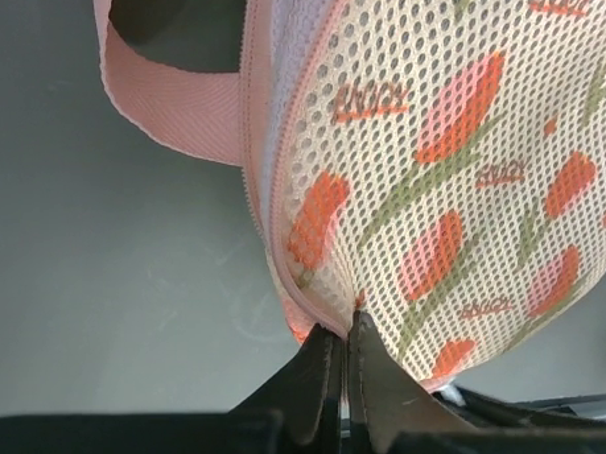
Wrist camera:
camera depth of the surface at (86, 19):
12 cm
d(the surface at (86, 19), the surface at (361, 264)):
9 cm
more distant: the surface at (478, 169) or the surface at (512, 322):
the surface at (512, 322)
the surface at (276, 448) to the surface at (512, 322) straight line:
16 cm
viewer distance to the surface at (276, 448):
4 cm
less depth (the surface at (468, 330) vs the surface at (596, 78)):
the surface at (596, 78)
